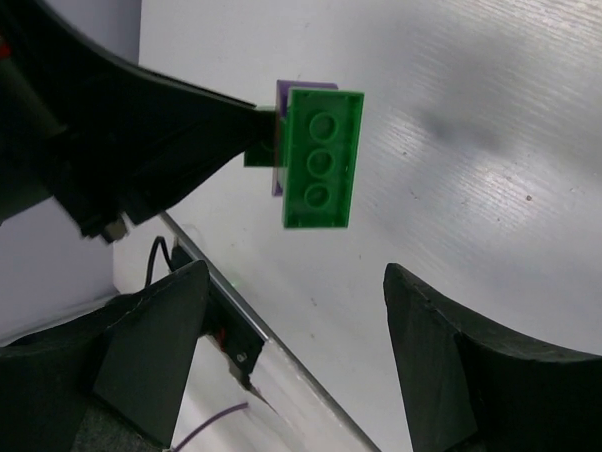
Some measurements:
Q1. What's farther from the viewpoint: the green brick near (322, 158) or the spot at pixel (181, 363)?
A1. the green brick near (322, 158)

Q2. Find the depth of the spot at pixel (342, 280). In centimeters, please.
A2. around 35.7 cm

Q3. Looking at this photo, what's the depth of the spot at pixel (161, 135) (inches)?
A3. around 6.9 in

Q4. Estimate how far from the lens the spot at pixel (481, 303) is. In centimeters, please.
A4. around 26.7 cm

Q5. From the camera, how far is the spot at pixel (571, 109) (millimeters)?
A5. around 204 mm

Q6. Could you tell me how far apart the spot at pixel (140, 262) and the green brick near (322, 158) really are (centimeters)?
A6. around 58.7 cm

